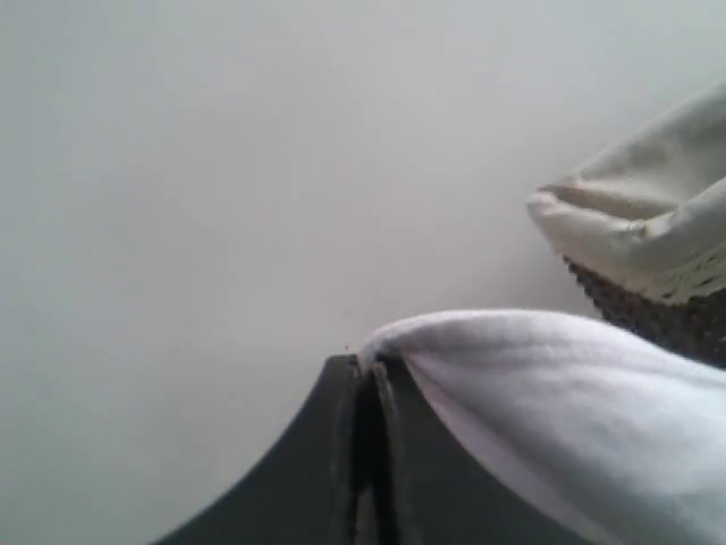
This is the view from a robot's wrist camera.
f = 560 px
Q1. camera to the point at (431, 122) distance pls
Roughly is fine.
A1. 61 cm

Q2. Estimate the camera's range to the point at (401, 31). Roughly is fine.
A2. 60 cm

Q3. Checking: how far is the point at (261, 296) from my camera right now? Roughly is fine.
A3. 62 cm

